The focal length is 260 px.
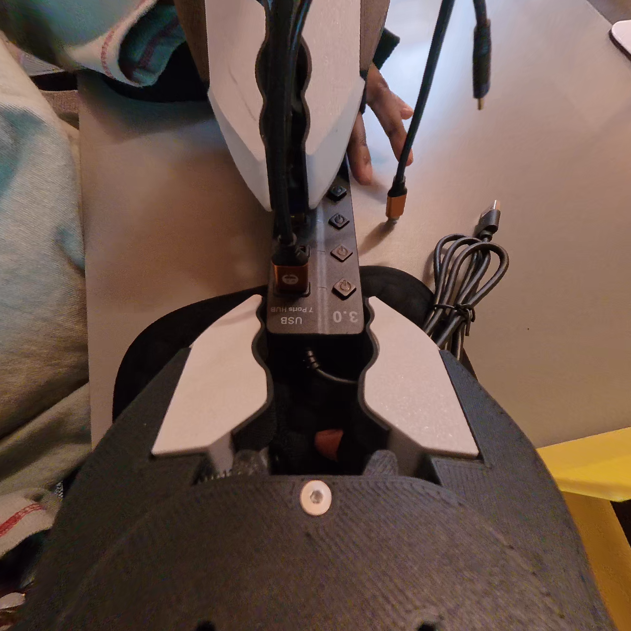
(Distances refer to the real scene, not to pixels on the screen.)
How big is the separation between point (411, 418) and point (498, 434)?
21 millimetres

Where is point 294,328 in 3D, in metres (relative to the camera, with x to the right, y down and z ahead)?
(-0.009, 0.006, 0.114)

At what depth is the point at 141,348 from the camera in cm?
13.3

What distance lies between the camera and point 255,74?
0.114m

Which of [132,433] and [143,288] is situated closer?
[132,433]

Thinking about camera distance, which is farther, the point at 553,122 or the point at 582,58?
the point at 582,58

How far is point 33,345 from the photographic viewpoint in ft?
0.513

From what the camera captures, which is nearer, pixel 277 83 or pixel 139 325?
pixel 277 83

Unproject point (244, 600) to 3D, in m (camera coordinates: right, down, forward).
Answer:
(-0.010, 0.042, 0.039)

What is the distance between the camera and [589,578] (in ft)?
0.147

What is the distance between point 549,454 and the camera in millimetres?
128

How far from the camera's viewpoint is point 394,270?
0.526 ft

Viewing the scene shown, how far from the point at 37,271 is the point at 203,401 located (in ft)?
0.511

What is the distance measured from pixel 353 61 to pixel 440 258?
4.40 inches

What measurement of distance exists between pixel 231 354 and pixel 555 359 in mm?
195

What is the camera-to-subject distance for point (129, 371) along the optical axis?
129mm

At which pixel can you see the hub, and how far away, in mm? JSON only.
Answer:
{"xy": [336, 273], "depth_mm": 126}

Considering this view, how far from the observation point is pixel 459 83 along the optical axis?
0.249 meters
